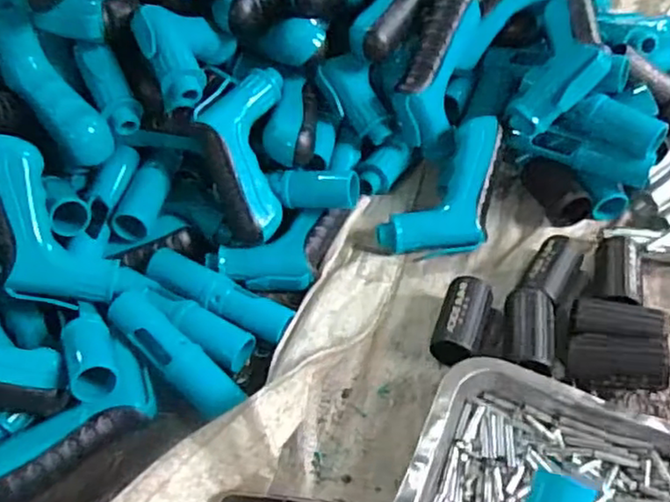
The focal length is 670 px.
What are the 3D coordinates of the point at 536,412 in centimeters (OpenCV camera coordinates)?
(13.2, 10.6, 44.1)

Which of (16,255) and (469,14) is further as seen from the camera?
(469,14)

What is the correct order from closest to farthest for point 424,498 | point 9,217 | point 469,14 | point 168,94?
point 424,498, point 9,217, point 168,94, point 469,14

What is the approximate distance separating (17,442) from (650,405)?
16.35 inches

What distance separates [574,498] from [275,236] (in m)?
0.299

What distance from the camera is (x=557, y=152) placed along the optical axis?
0.573m

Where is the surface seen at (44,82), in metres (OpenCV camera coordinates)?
(-0.218, -0.127, 0.498)

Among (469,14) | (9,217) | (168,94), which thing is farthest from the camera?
(469,14)

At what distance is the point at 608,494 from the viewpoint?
41.0 cm

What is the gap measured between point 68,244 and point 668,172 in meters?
0.504

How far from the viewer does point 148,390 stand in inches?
18.10

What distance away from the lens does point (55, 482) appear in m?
0.426

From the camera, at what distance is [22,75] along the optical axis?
1.640ft

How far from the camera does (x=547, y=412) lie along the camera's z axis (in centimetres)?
44.0

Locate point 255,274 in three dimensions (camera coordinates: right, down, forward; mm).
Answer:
(-64, 19, 533)

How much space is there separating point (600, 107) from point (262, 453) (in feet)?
1.236

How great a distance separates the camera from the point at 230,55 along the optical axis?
584 mm

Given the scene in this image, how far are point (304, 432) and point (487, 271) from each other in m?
0.199

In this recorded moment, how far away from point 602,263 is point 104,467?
0.392m

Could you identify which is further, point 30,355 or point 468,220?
point 468,220

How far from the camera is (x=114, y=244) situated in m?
0.523

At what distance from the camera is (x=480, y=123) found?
55.6 cm

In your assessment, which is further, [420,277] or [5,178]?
[420,277]
